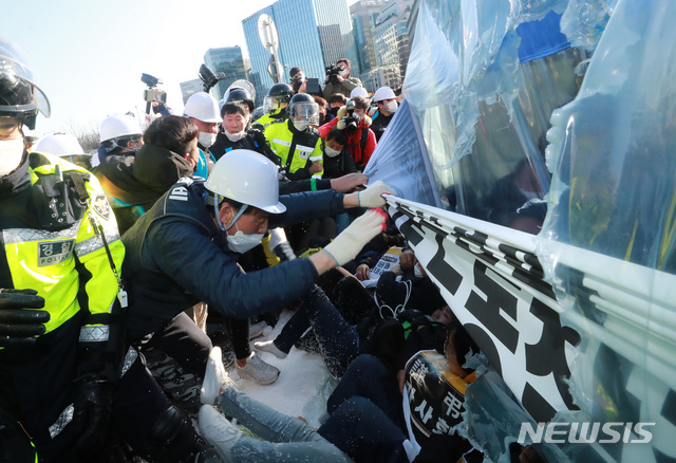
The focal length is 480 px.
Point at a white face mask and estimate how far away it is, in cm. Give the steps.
Pixel: (240, 236)
Edges: (216, 206), (250, 248)
Size in the image = √((250 - 216)² + (248 - 206)²) = 54 px
True size ≈ 19.0 cm
Distance from the camera = focal length · true size / size in the image = 480 · 19.0 / 54 = 168.9 cm
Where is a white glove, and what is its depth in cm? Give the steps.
Pixel: (356, 236)
Edges: (333, 257), (383, 211)
Size in the image = √((383 - 333)² + (257 - 211)²) = 68 px
True size ≈ 21.6 cm
Distance from the camera = focal length · true size / size in the image = 480 · 21.6 / 68 = 152.5 cm
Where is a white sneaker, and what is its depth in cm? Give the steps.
Pixel: (214, 377)
Edges: (209, 404), (219, 347)
Size in the image = √((219 - 209)² + (404 - 347)²) = 58 px
True size ≈ 20.5 cm
Distance from the camera = focal length · true size / size in the image = 480 · 20.5 / 58 = 169.7 cm
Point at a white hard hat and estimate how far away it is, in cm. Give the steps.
Pixel: (246, 180)
Edges: (214, 165), (285, 207)
Size in the image = √((285 - 214)² + (207 - 165)²) = 82 px
True size ≈ 28.2 cm
Distance from the camera = focal length · true size / size in the image = 480 · 28.2 / 82 = 165.1 cm
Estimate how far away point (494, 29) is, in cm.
110.6
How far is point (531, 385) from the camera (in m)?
0.911
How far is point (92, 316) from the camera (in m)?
1.432
